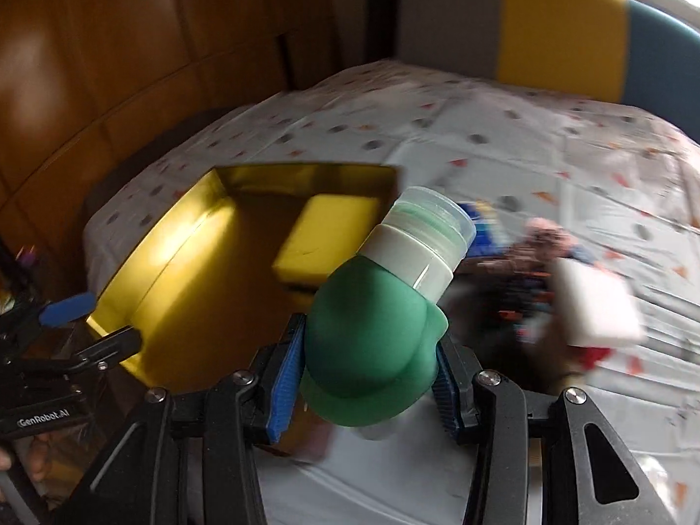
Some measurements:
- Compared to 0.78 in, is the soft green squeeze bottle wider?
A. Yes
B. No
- A. Yes
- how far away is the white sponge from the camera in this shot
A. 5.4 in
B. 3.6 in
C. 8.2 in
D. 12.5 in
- A. 5.4 in
